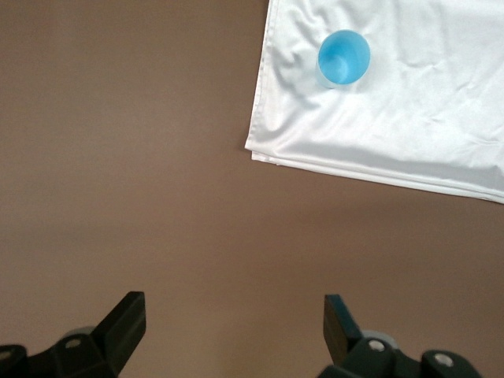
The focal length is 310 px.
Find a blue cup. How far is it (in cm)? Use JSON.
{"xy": [343, 58], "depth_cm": 50.8}
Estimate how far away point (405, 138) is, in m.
0.526
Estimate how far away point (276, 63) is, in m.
0.515
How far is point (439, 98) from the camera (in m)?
0.515
